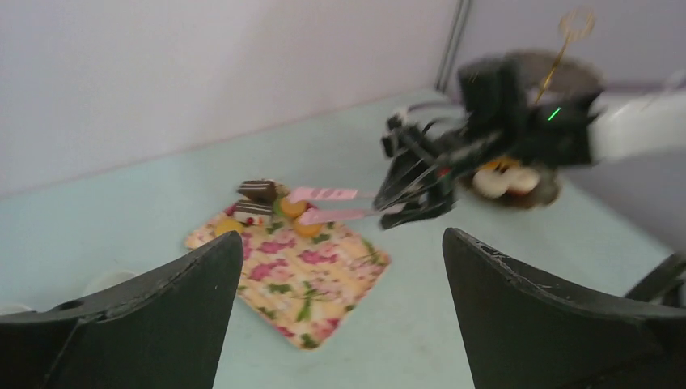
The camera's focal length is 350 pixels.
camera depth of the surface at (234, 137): 31.8 in
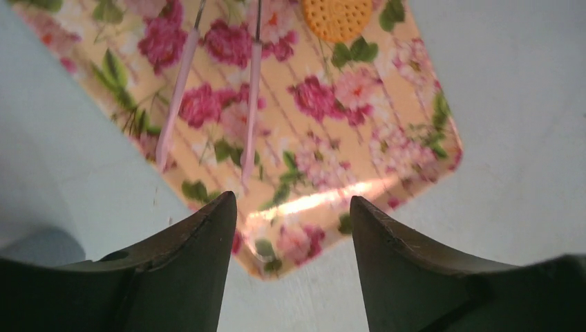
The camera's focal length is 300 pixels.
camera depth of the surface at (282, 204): 10.0 in
